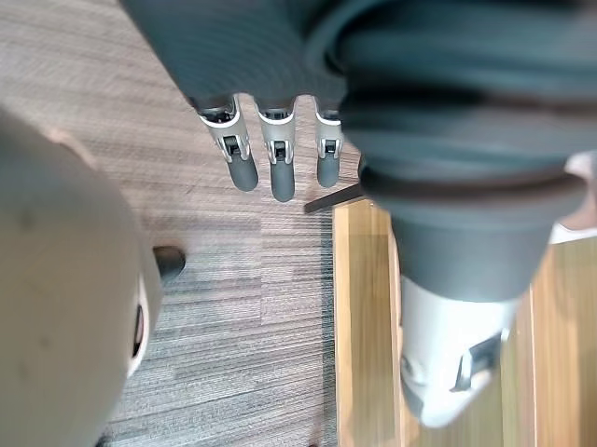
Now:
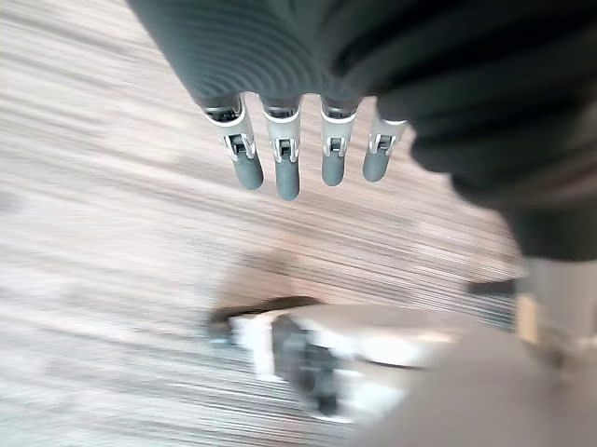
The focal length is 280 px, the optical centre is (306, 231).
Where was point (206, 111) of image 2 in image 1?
on the gripper
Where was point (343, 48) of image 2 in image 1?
on the gripper
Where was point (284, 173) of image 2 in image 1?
moved
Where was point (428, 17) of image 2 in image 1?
on the gripper
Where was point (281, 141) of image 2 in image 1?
on the gripper
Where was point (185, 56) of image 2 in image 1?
on the gripper
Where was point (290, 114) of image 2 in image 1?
on the gripper
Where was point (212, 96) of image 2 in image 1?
on the gripper
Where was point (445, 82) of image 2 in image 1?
on the gripper
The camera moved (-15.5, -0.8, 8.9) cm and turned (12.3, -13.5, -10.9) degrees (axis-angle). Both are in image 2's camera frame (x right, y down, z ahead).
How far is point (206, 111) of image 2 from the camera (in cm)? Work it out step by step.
Same point in image 1: it moves with the camera, so can't triangulate
Depth by eye ≈ 9.4 cm
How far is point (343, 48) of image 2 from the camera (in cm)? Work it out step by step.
Same point in image 1: it moves with the camera, so can't triangulate
Depth by eye ≈ 5.3 cm
